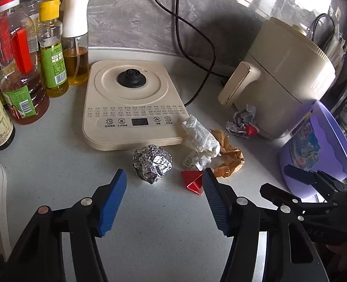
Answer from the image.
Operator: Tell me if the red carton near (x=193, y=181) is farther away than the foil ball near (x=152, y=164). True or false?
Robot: true
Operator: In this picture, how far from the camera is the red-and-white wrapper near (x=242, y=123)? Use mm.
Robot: 279 millimetres
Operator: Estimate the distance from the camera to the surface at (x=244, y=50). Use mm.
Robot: 375 millimetres
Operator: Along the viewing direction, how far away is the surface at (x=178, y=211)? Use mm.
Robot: 195 millimetres
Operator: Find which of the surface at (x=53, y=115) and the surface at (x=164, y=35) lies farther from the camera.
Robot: the surface at (x=164, y=35)
